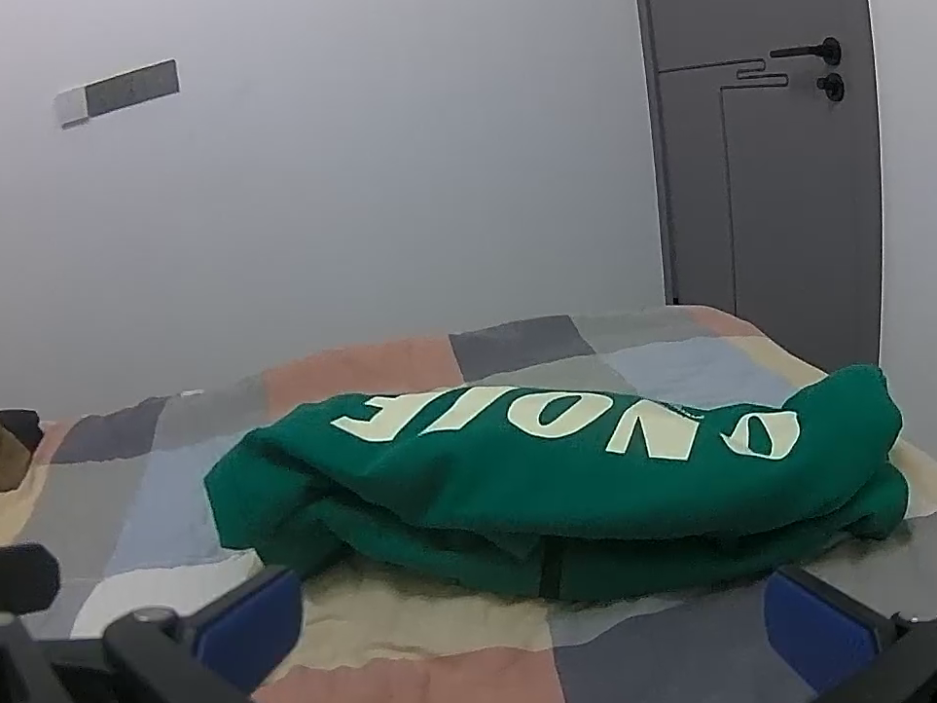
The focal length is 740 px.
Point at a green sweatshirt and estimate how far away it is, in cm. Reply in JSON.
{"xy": [499, 489], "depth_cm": 47.6}
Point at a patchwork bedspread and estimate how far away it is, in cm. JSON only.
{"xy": [402, 670], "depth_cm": 44.8}
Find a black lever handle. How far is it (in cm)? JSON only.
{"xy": [828, 50], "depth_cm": 123.5}
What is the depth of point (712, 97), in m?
1.717
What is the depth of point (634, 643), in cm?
44.7
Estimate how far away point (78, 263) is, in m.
1.732
